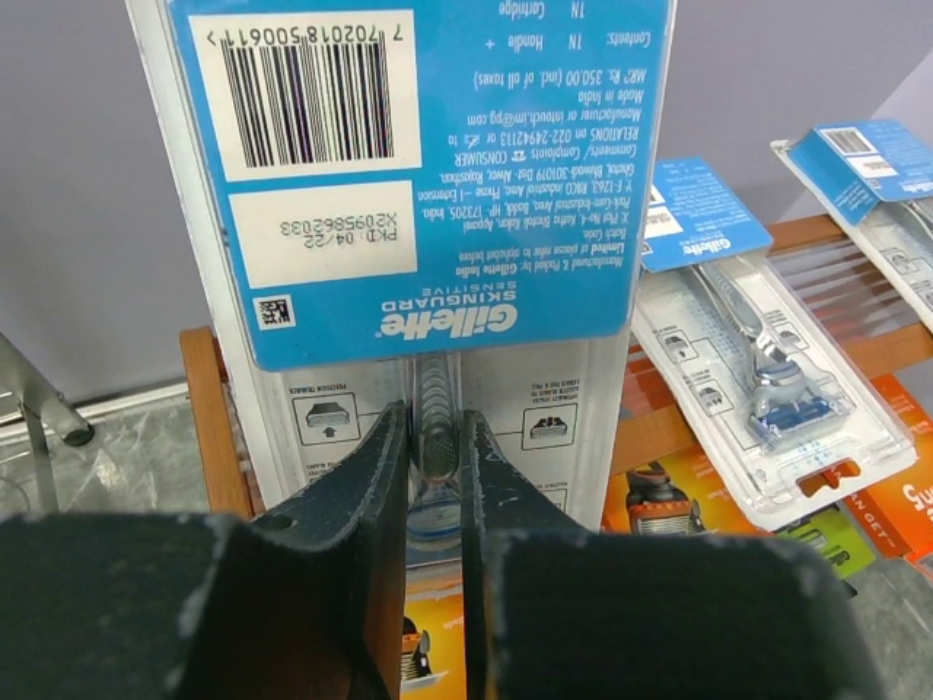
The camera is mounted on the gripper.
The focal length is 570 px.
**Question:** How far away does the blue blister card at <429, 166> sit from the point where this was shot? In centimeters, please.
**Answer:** The distance from the camera to the blue blister card at <429, 166> is 10.3 centimetres.

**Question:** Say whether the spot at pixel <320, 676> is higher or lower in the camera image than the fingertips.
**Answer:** In the camera image, the spot at pixel <320, 676> appears lower than the fingertips.

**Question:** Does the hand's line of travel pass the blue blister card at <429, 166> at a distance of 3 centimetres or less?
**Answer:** no

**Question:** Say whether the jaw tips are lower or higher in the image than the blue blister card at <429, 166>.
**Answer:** The jaw tips are lower in the image.

